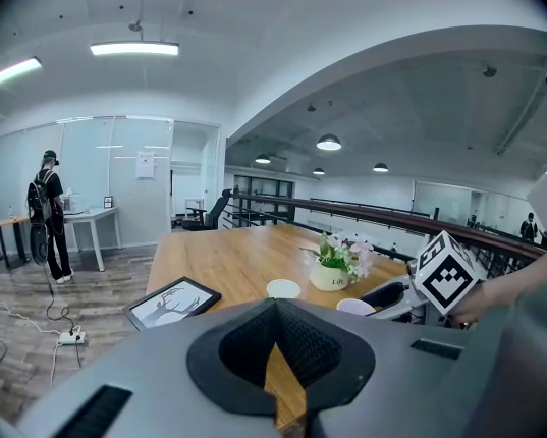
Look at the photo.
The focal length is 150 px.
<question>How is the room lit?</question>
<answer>The room is brightly lit, with ceiling lights on.</answer>
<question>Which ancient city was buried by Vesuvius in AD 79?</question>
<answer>Pompeii was buried by the eruption of Vesuvius in AD 79.</answer>
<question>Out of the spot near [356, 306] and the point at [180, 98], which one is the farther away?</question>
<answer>The point at [180, 98] is the more distant one.</answer>
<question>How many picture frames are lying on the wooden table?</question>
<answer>There is one picture frame lying on the table.</answer>
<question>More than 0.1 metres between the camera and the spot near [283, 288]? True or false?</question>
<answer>True</answer>
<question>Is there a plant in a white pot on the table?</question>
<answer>Yes, a flowering one.</answer>
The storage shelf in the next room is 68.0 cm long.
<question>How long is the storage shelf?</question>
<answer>The storage shelf is 68.0 cm long.</answer>
